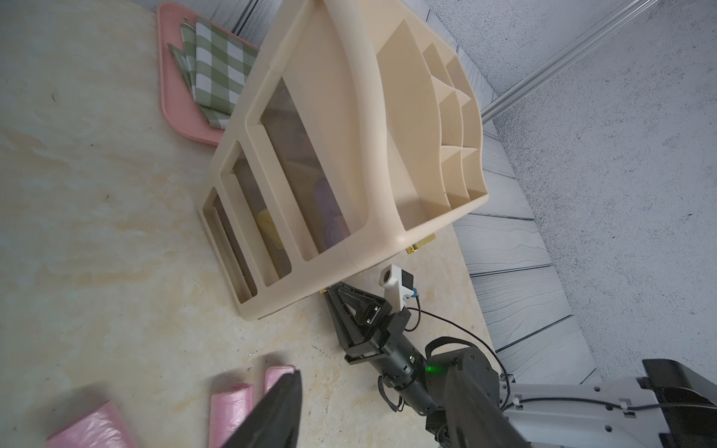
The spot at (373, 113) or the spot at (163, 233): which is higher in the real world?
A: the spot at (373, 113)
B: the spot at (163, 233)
A
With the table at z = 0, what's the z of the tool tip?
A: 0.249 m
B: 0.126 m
A
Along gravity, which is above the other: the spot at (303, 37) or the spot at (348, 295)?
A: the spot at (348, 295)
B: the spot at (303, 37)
B
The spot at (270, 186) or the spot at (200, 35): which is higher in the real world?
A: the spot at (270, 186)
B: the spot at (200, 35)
A
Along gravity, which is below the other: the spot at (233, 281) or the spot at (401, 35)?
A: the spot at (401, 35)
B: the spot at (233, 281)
B
